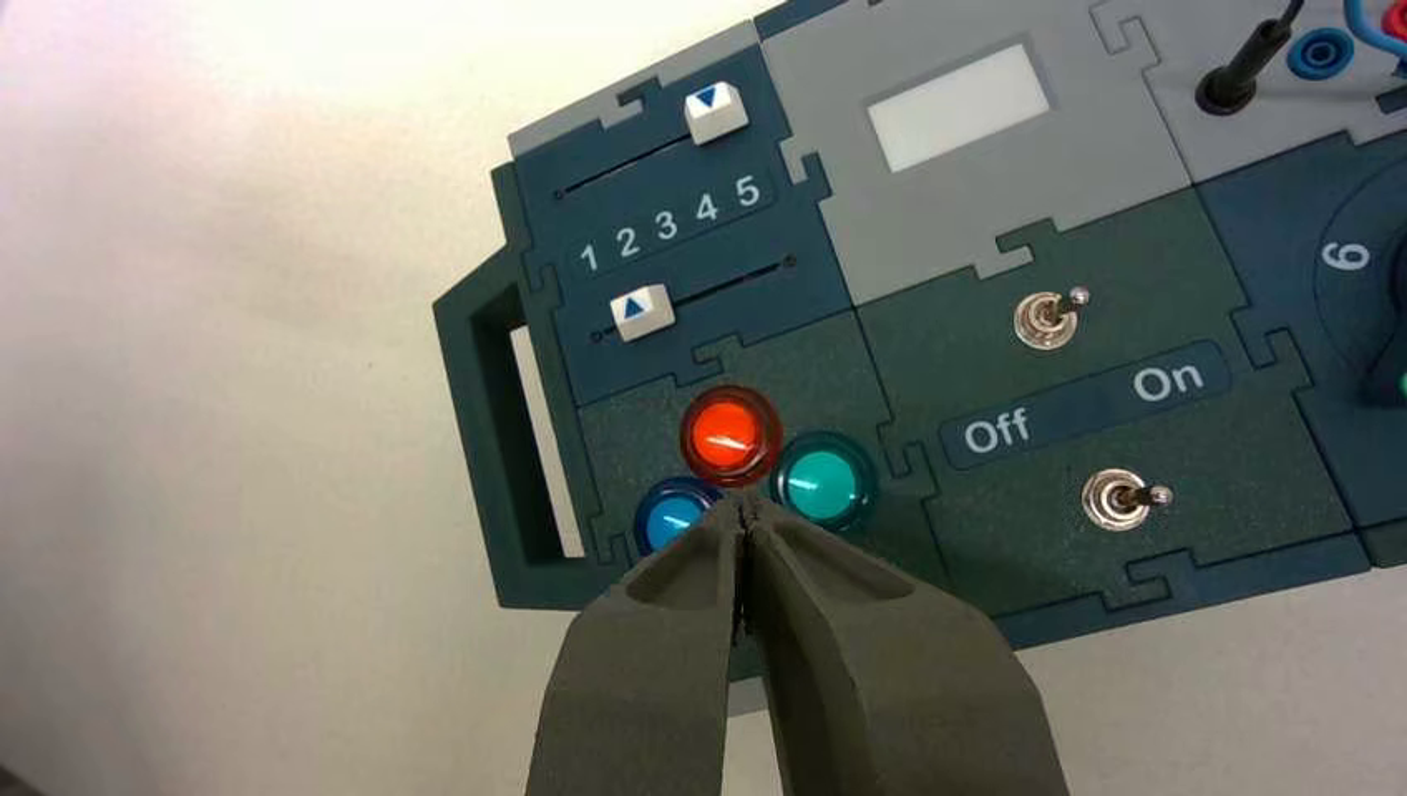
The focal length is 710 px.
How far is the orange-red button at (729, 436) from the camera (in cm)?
22.5
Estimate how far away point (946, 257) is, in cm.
21.2
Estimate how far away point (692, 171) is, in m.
0.239
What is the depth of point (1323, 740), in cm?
24.0
